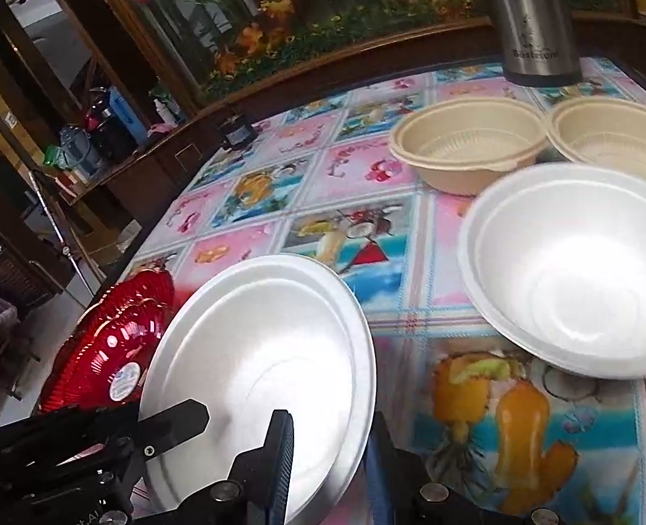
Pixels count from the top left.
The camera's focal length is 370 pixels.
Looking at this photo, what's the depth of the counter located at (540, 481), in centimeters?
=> 12.8 cm
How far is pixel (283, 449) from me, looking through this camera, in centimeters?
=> 9.1 cm
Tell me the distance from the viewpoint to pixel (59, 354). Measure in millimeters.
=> 332 mm
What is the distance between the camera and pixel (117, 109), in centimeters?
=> 152.8 cm
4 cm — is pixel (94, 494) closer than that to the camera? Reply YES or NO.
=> NO
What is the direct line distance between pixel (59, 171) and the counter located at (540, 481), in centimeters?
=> 239.5 cm
